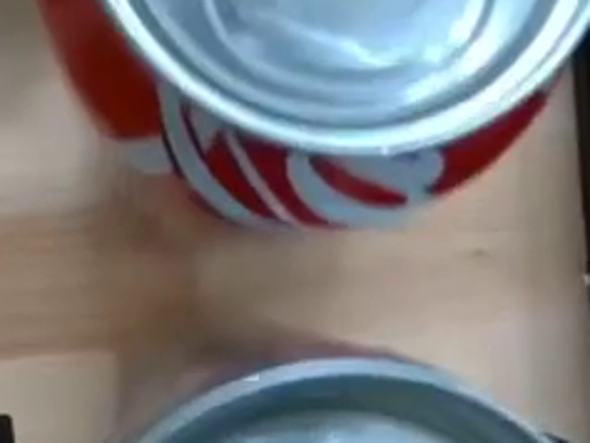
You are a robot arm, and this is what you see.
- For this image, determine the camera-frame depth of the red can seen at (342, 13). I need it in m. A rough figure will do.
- 0.08 metres
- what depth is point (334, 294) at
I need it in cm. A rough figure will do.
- 20 centimetres
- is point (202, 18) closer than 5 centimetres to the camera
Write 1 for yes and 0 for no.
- 0
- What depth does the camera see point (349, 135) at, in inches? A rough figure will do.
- 3 inches
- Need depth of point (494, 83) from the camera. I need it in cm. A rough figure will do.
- 8 centimetres
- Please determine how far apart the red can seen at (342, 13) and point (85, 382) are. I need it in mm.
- 138 millimetres
